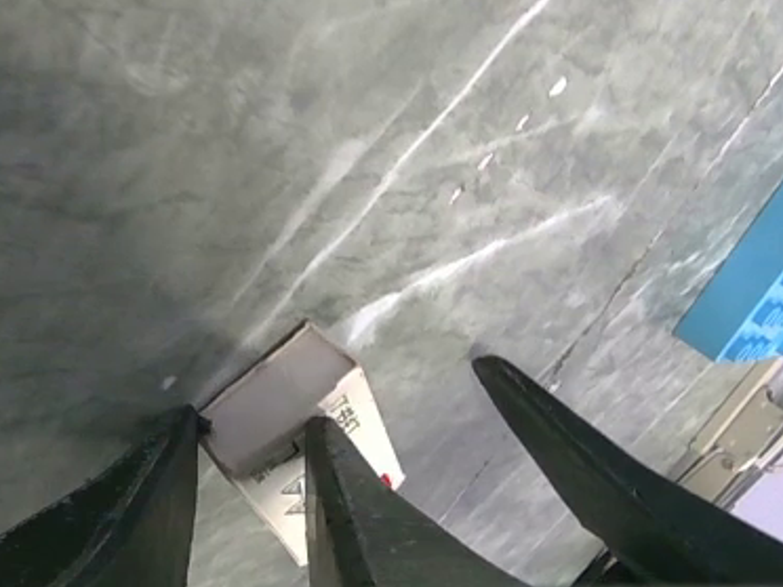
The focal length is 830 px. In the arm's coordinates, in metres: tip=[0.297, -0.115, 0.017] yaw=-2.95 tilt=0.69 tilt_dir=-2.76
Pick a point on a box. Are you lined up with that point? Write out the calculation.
Box: at (289, 436)
Going straight down, the gripper lands at: (248, 429)
Gap right in the picture ≈ 0.004 m
Gap up in the picture ≈ 0.000 m
Picture right, in the arm's axes = (cos(yaw), sin(yaw)) = (cos(-2.95), sin(-2.95)) = (-0.982, -0.190)
Picture up, in the arm's axes = (-sin(yaw), cos(yaw)) = (0.190, -0.982)
Move = gap right × picture right + gap up × picture up = 0.004 × (-0.982, -0.190) + 0.000 × (0.190, -0.982) = (-0.004, -0.001) m
Goal = tip + move = (0.297, -0.115) + (-0.004, -0.001) = (0.293, -0.116) m
Distance to move = √((-0.004)² + (-0.001)²) = 0.004 m
Lined up (within 0.02 m)? 0.004 < 0.02, so yes
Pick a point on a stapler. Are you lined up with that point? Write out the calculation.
Stapler: at (626, 499)
Going straight down, the gripper lands at: (248, 429)
Gap right in the picture ≈ 0.072 m
Gap up in the picture ≈ -0.038 m
Picture right, in the arm's axes = (cos(yaw), sin(yaw)) = (cos(-2.95), sin(-2.95)) = (-0.982, -0.190)
Picture up, in the arm's axes = (-sin(yaw), cos(yaw)) = (0.190, -0.982)
Move = gap right × picture right + gap up × picture up = 0.072 × (-0.982, -0.190) + (-0.038) × (0.190, -0.982) = (-0.078, 0.024) m
Goal = tip + move = (0.297, -0.115) + (-0.078, 0.024) = (0.219, -0.091) m
Distance to move = √((-0.078)² + 0.024²) = 0.082 m
Lined up (within 0.02 m)? 0.082 ≥ 0.02, so no
